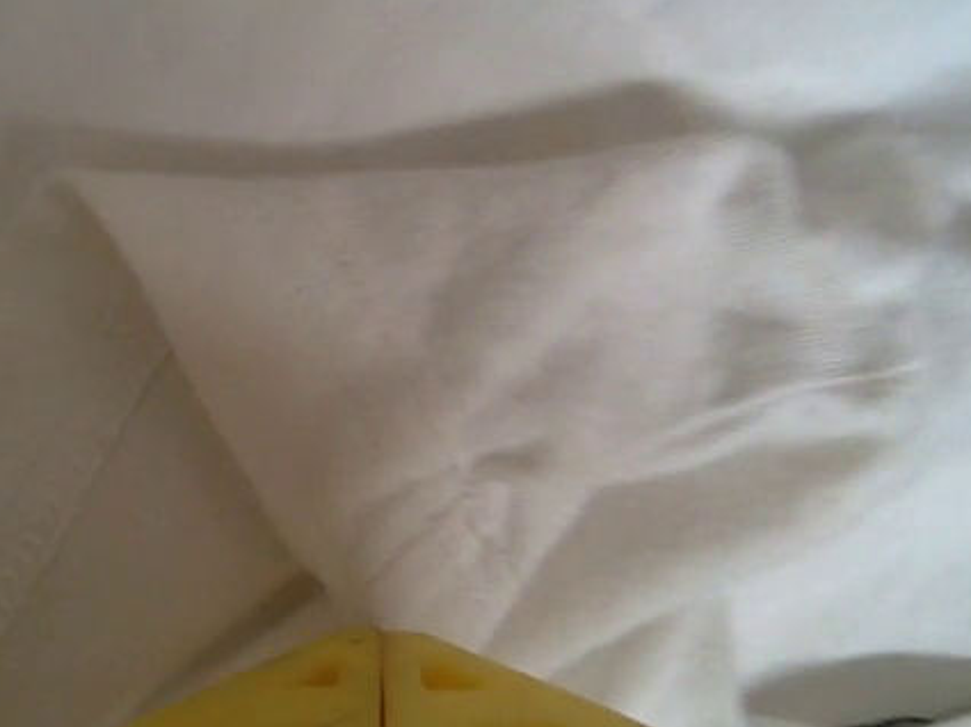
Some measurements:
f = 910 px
What horizontal-and-vertical displacement aligns the gripper with the cream cloth seen at (x=435, y=344)? Right by 7 mm and up by 24 mm.
From the fingertips, how far forward (along the gripper axis) is the cream cloth seen at (x=435, y=344)? Roughly 30 mm.
